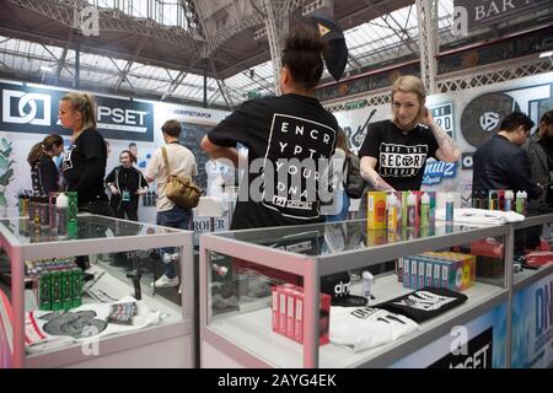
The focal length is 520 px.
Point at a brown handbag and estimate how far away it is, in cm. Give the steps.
Pixel: (181, 187)
Opposite edges: (161, 147), (193, 208)
Apparent size = √((193 − 161)² + (208 − 147)²) = 69 px
Real size ≈ 49.3 cm
Distance from the camera = focal length × real size ÷ apparent size = 520 × 49.3 ÷ 69 = 371.5 cm
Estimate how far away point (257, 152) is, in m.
1.849
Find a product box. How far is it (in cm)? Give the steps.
Pixel: (295, 313)
Opposite edges: (273, 300), (328, 330)
Apparent size = √((328 − 273)² + (330 − 300)²) = 63 px
Real size ≈ 18.4 cm
Distance from the camera = focal length × real size ÷ apparent size = 520 × 18.4 ÷ 63 = 151.9 cm
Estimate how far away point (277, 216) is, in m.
1.896
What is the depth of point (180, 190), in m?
3.752
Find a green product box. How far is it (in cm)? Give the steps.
Pixel: (76, 287)
Opposite edges: (76, 268), (76, 306)
Apparent size = 306 − 268 = 38 px
Real size ≈ 13.6 cm
Distance from the camera = focal length × real size ÷ apparent size = 520 × 13.6 ÷ 38 = 186.1 cm
